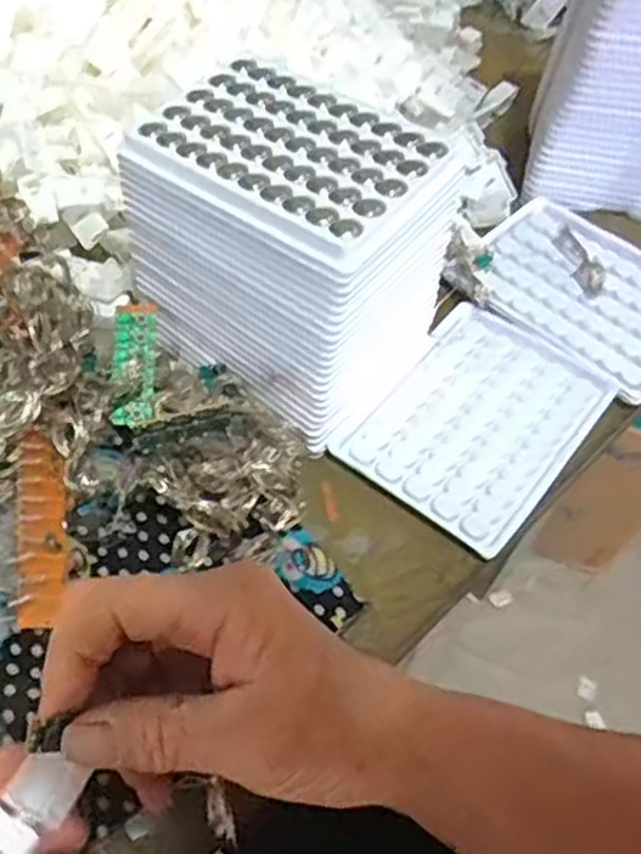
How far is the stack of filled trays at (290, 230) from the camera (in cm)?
39.4
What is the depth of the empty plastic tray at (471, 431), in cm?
41.2
